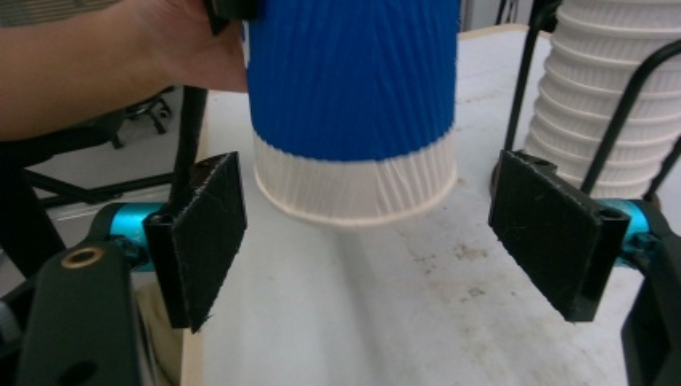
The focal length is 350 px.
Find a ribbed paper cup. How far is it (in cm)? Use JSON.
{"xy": [354, 58], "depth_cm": 8.4}
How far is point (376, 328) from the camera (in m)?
0.197
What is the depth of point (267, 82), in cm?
9.6
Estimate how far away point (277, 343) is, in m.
0.197
